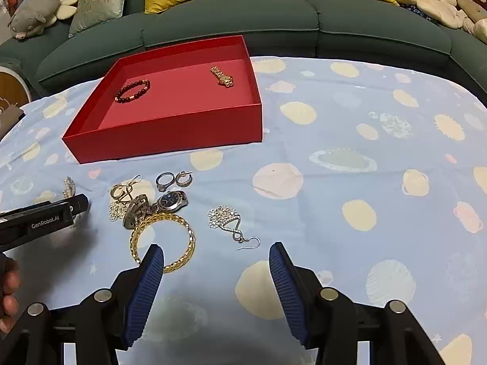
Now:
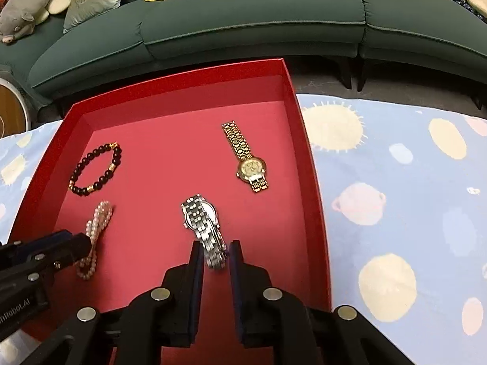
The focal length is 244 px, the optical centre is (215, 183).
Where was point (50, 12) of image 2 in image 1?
[57, 18]
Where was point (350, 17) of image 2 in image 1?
[306, 25]
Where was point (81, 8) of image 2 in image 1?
[87, 16]
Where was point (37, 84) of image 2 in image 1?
[44, 78]
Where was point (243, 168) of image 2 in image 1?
[221, 79]
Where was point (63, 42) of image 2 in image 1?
[71, 42]
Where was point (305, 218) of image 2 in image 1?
[251, 92]
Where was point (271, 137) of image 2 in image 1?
[235, 71]
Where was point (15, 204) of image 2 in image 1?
[60, 123]
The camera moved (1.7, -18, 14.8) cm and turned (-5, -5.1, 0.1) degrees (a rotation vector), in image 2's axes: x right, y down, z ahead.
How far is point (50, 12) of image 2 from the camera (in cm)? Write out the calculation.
Match in image 1: (57, 18)
Lens distortion: too large to triangulate
Depth ≈ 86.9 cm
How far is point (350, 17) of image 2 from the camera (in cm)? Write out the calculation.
Match in image 1: (306, 25)
Lens distortion: too large to triangulate
Depth ≈ 49.0 cm
